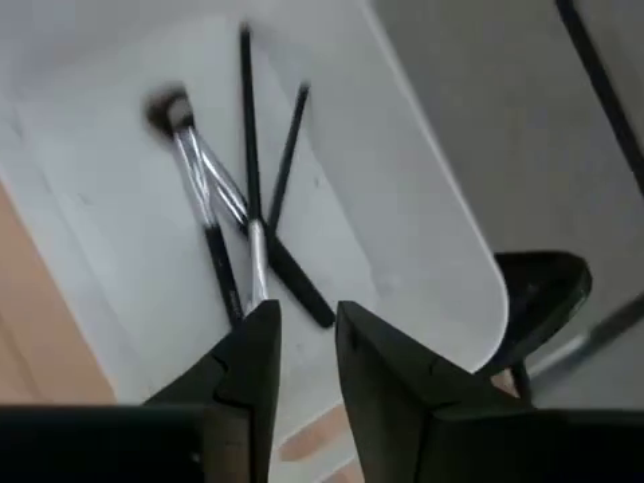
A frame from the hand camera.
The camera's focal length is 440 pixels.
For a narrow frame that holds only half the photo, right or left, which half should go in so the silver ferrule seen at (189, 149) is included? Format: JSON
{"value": "left"}
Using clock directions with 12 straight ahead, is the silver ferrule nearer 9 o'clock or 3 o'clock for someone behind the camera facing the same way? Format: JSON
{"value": "9 o'clock"}
